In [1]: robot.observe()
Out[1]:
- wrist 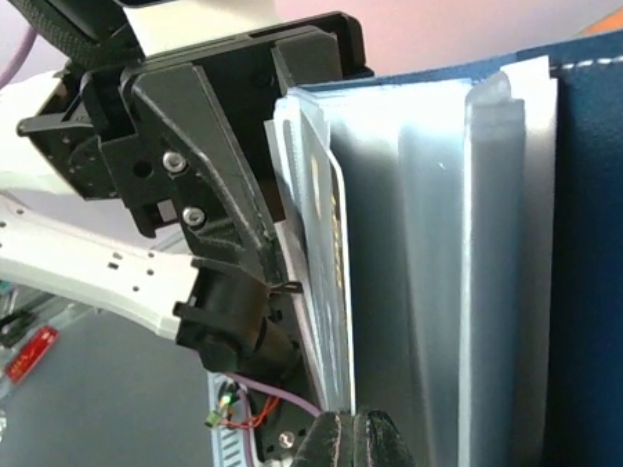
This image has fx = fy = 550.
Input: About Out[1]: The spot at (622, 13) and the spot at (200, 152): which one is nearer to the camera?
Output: Pretty sure it's the spot at (200, 152).
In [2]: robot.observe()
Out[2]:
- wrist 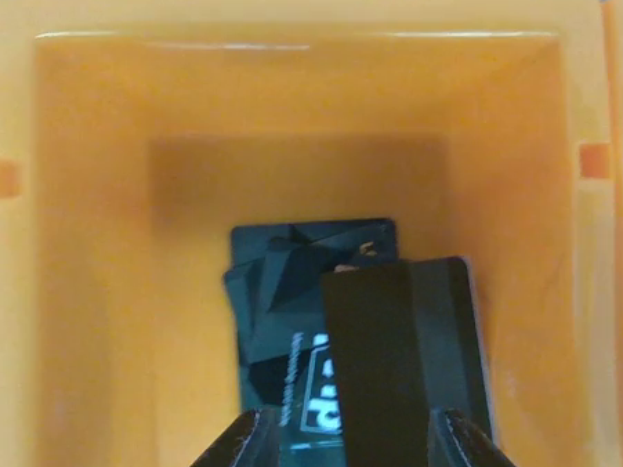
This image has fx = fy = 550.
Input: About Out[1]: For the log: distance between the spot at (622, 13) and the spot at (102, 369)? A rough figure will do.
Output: Looks like 80 centimetres.
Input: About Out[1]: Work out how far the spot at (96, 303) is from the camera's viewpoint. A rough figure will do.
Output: That's 47 centimetres.
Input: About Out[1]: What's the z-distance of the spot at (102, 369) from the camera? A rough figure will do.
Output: Maybe 72 centimetres.
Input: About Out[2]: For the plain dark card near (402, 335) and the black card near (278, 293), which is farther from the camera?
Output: The black card.
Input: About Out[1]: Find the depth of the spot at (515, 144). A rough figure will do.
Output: Depth: 7 centimetres.
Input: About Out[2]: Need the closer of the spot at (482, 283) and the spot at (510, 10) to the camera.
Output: The spot at (510, 10), I think.
